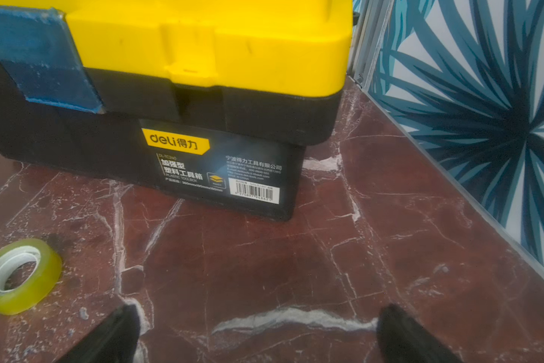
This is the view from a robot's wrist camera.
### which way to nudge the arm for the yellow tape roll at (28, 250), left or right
Left

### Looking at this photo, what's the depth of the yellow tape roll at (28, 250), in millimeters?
202 mm

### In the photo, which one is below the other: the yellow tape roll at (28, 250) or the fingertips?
The fingertips

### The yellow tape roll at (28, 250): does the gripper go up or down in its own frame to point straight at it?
Down

